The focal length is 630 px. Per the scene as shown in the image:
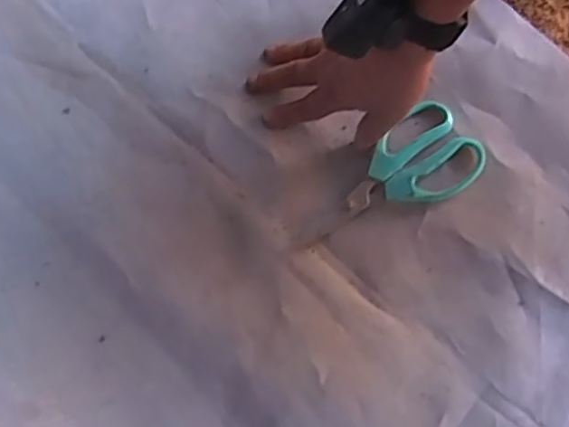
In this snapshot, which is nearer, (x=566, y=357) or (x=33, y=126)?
(x=566, y=357)

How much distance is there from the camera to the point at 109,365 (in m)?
0.53

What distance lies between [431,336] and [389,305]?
0.04 metres

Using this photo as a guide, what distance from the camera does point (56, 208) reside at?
562 millimetres

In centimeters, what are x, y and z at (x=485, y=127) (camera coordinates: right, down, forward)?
(18.4, -7.9, 57.5)

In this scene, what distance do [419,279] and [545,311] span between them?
107 millimetres

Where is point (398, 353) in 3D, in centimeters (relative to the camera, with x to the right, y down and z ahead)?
(9.5, 11.6, 52.3)

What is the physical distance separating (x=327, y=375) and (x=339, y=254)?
0.333 feet

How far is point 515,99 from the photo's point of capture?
1.866 feet

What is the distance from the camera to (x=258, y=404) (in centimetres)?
51.5

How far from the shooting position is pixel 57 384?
0.52 meters

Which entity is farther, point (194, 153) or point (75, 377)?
point (194, 153)

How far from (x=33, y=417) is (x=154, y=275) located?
146mm

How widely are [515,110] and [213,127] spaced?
275mm

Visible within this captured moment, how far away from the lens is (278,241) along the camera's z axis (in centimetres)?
54.4

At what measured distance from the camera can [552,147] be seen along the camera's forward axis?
0.56 m

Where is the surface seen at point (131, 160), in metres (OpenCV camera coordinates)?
(-0.138, -0.048, 0.576)

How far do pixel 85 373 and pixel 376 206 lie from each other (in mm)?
282

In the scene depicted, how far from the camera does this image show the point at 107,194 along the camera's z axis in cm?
56.6

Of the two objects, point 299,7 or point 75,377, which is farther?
point 299,7

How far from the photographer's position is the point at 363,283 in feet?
1.77
